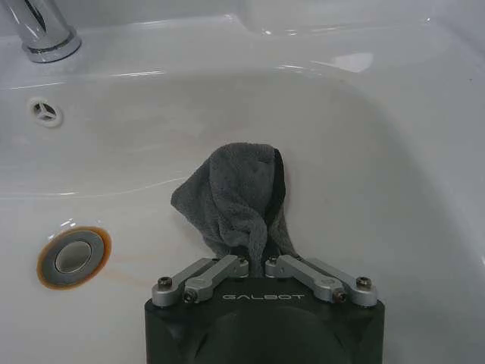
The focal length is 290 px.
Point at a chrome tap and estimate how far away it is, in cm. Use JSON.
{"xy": [42, 31], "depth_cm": 24.7}
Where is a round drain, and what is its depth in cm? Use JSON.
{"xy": [73, 257], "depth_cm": 26.5}
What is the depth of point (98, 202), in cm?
29.0
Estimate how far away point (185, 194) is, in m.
0.222
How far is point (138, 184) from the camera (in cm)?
28.4
